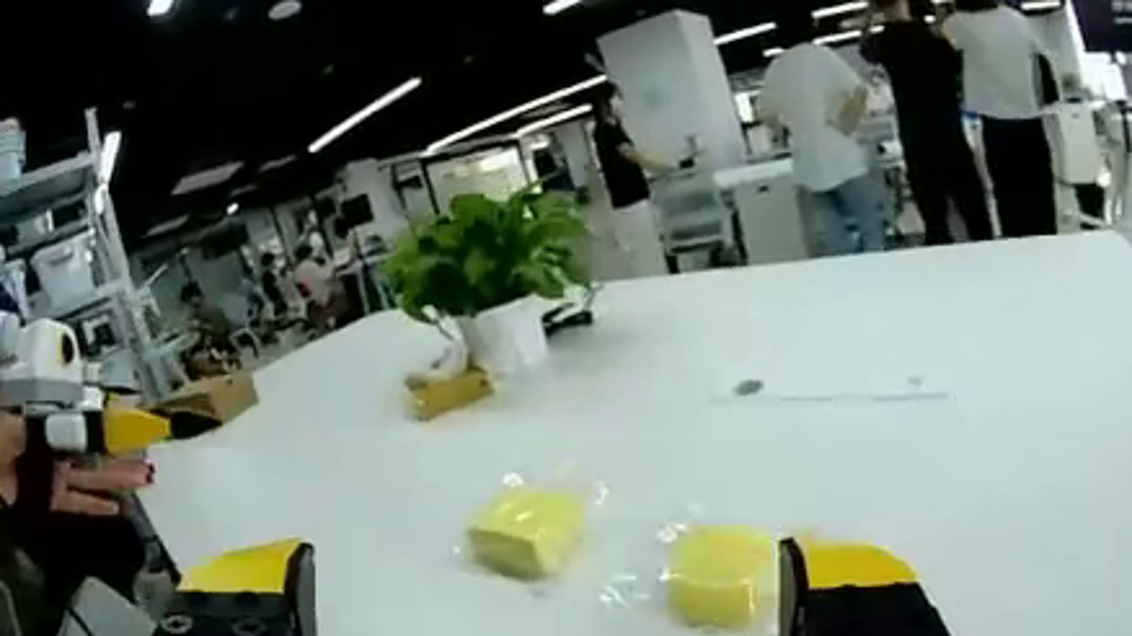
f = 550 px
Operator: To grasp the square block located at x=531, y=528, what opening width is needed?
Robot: About 10.0 cm, judging by the image.
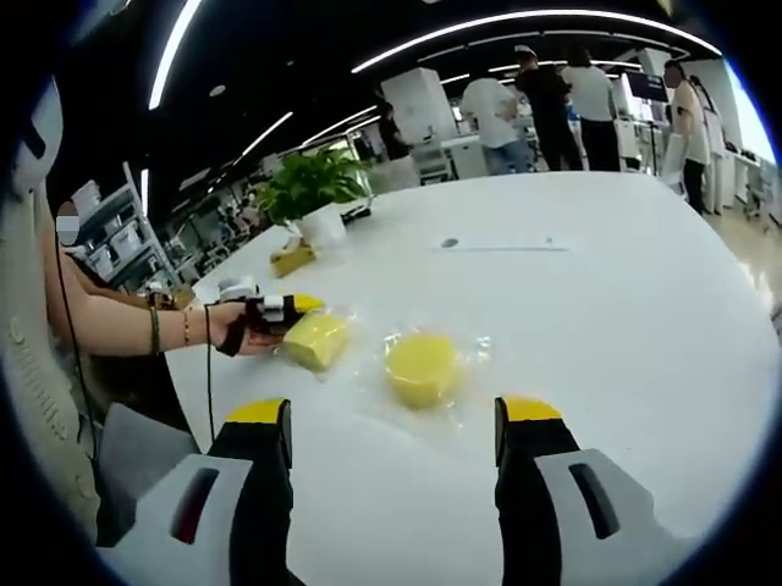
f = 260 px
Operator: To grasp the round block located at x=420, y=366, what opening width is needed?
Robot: About 7.4 cm, judging by the image.
